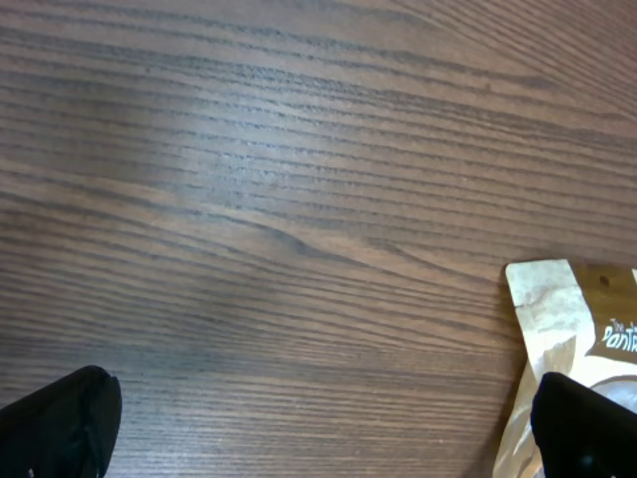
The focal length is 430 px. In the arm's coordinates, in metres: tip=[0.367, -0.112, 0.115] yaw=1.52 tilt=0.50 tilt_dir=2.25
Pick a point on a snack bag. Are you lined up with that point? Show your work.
Snack bag: at (588, 306)
Spot straight below the gripper: (222, 278)
Gap right in the picture ≈ 0.212 m
Gap up in the picture ≈ -0.026 m
Picture right, in the arm's axes = (cos(yaw), sin(yaw)) = (cos(1.52), sin(1.52)) = (0.051, 0.999)
Picture up, in the arm's axes = (-sin(yaw), cos(yaw)) = (-0.999, 0.051)
Move = gap right * picture right + gap up * picture up = 0.212 * (0.051, 0.999) + (-0.026) * (-0.999, 0.051) = (0.037, 0.210) m
Target = tip + move = (0.367, -0.112) + (0.037, 0.210) = (0.404, 0.098) m
Length of the move = sqrt(0.037^2 + 0.210^2) = 0.213 m
Lined up (within 0.02 m)? 0.213 >= 0.02, so no
